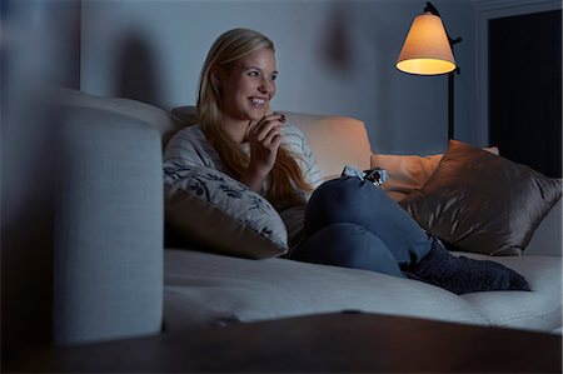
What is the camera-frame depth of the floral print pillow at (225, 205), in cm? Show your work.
Opposite edges: (163, 186), (287, 244)
Actual size across the view: about 25.6 cm
Size in pixels = sqrt((287 - 163)^2 + (244 - 186)^2) = 137 px
Focal length: about 760 px
Depth = focal length * actual size / size in pixels = 760 * 25.6 / 137 = 142.0 cm
